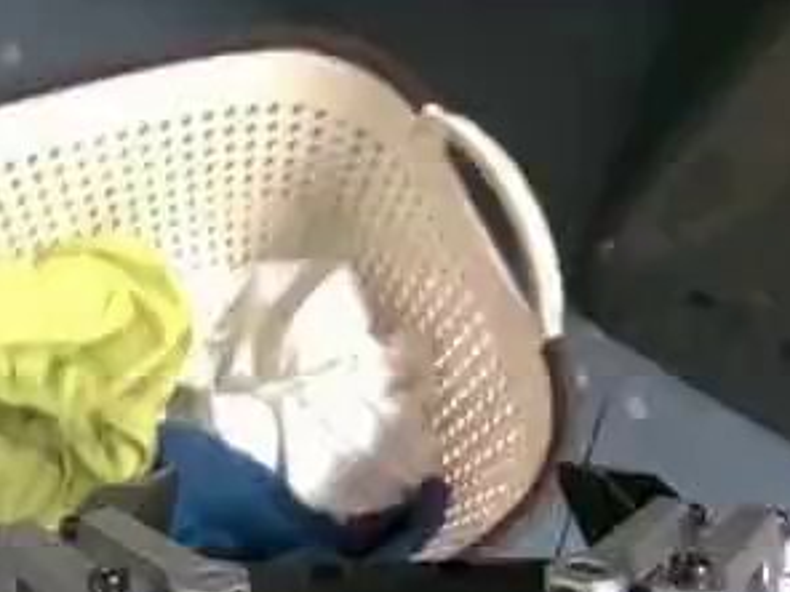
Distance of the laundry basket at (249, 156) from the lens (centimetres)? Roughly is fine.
54cm
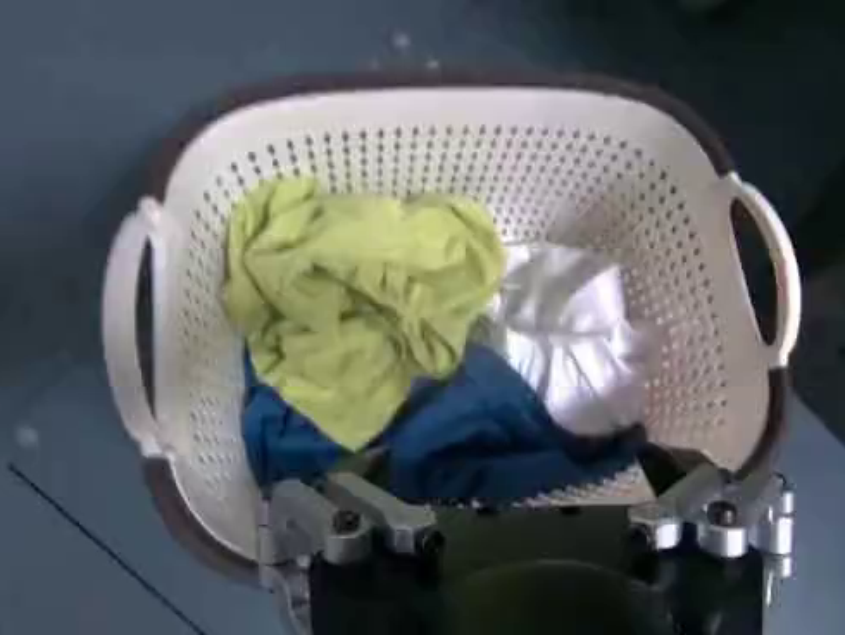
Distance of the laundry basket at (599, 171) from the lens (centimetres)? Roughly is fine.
48cm
